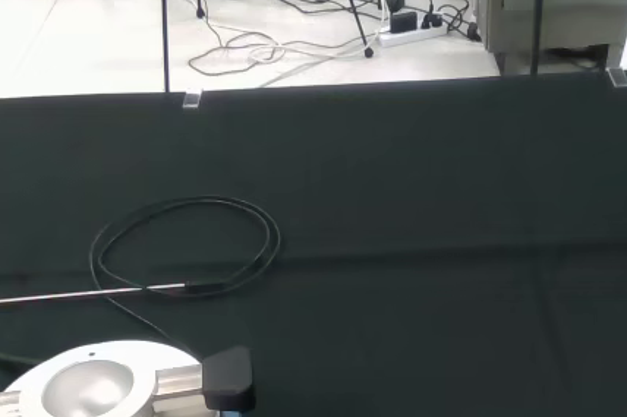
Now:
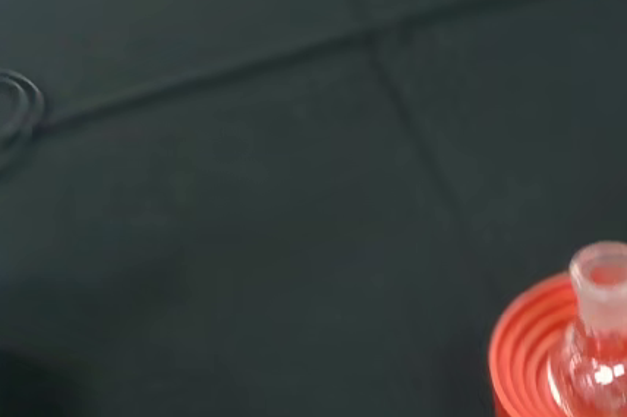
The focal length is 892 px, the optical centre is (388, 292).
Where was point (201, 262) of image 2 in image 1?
[384, 399]
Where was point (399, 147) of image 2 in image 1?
[541, 347]
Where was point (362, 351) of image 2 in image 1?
out of view
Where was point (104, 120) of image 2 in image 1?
[325, 267]
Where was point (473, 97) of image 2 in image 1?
[604, 322]
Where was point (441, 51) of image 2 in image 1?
[585, 278]
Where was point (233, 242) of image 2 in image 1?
[409, 389]
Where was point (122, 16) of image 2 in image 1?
[346, 184]
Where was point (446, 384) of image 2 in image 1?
out of view
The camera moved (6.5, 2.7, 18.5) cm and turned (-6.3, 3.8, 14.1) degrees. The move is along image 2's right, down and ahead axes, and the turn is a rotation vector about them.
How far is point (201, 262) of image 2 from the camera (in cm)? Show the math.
Same point in image 1: (384, 399)
Lens distortion: small
Without the rotation = (384, 399) rotated by (6.3, -3.8, -14.1) degrees = (340, 306)
Disparity in x = 340 - 201 = 139 px
Pixels from centre = 340 - 388 = -48 px
Depth = (focal length * move right - pixels from centre * move ahead) / disparity = (892 * 6.5 - (-48) * 18.5) / 139 = (5798 - (-888)) / 139 = 6686 / 139 = 48.1 cm
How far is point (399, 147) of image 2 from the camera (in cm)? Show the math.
Same point in image 1: (541, 347)
Lens distortion: small
Without the rotation = (541, 347) rotated by (6.3, -3.8, -14.1) degrees = (478, 218)
Disparity in x = 478 - 399 = 79 px
Pixels from centre = 478 - 388 = 90 px
Depth = (focal length * move right - pixels from centre * move ahead) / disparity = (892 * 6.5 - 90 * 18.5) / 79 = (5798 - 1665) / 79 = 4133 / 79 = 52.3 cm
